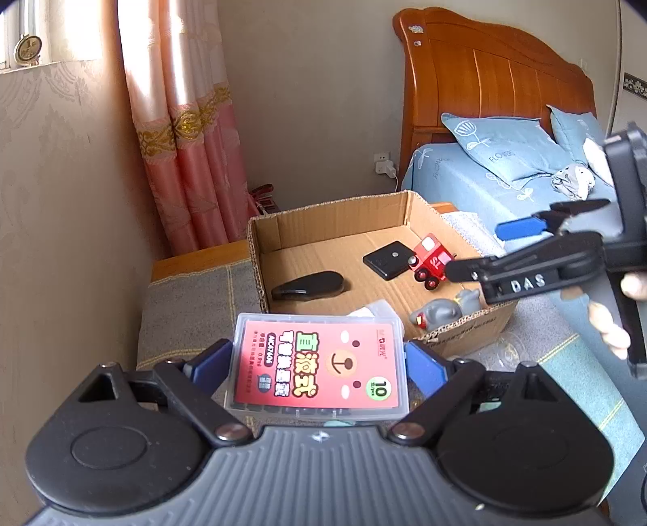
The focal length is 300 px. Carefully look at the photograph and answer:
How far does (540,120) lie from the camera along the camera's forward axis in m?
1.150

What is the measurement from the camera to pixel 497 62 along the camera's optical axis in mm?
979

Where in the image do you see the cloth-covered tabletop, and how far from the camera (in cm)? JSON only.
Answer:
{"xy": [190, 300], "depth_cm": 37.3}

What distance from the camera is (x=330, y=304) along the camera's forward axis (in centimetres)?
34.8

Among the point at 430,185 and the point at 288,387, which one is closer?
the point at 288,387

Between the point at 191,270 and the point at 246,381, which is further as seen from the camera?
the point at 191,270

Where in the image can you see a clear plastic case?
(320, 366)

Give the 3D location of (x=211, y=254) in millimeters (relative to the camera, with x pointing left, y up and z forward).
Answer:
(169, 26, 452)

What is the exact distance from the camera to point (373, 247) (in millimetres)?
432

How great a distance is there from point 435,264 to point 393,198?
0.438 feet

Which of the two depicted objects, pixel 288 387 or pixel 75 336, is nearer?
pixel 288 387

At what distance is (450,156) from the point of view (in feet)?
3.354

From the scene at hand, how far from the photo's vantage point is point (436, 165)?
100.5cm

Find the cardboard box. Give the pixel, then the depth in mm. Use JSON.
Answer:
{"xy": [332, 219], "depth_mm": 431}

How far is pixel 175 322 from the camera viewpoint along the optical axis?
0.344 meters

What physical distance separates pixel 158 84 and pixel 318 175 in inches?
38.65

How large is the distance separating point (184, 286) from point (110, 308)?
0.112 meters

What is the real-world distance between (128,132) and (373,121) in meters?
1.052

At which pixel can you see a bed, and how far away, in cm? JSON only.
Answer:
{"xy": [465, 178], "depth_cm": 88.6}

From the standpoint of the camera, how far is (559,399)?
62mm

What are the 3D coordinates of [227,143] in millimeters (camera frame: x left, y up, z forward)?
(271, 377, 810)
